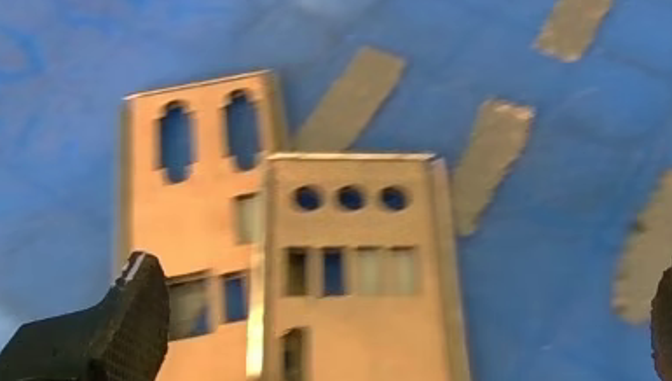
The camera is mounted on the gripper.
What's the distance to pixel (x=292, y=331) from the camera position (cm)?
The camera is 17.6 cm from pixel (x=292, y=331).

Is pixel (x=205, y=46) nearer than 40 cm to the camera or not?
yes

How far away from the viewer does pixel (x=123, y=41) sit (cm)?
25.5 cm, roughly.

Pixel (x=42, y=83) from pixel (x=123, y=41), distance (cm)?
Somewhere around 2.9 cm.

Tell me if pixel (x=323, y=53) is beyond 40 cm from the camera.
no

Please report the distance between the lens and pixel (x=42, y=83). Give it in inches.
Maybe 9.8 in.

